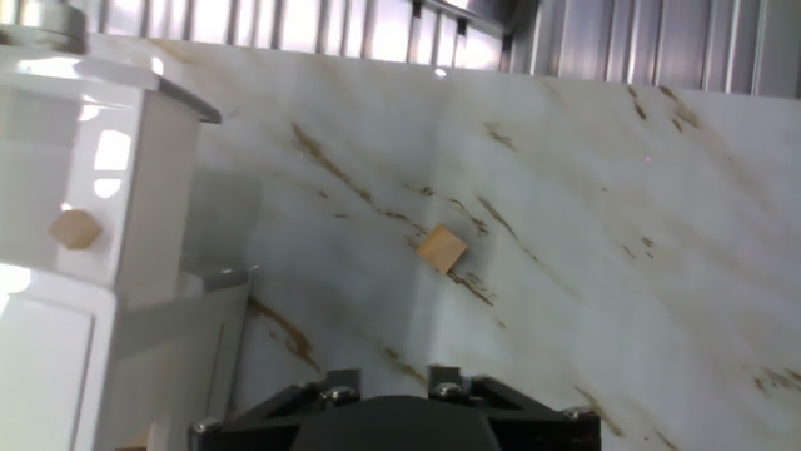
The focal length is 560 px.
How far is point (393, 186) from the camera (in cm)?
47.7
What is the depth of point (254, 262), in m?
0.484
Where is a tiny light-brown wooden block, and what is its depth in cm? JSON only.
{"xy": [441, 249], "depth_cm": 44.4}
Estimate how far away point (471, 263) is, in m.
0.469
